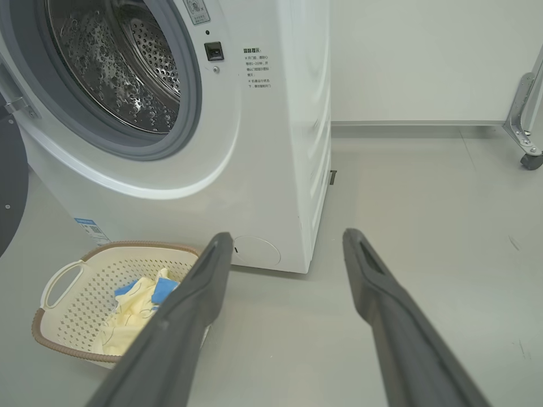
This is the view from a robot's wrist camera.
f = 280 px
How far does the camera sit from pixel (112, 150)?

around 531 millimeters

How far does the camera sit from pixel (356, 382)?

around 457 millimeters

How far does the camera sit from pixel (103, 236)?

around 730 millimeters

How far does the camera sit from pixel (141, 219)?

around 629 millimeters

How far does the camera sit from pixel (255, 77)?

around 348 millimeters

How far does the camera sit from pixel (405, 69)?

around 846 millimeters

